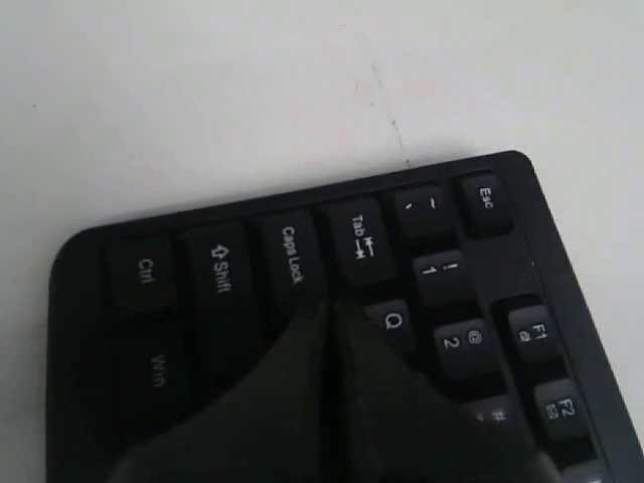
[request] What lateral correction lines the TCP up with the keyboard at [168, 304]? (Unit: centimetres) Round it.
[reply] 4 left
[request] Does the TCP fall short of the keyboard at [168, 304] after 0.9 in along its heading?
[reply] no
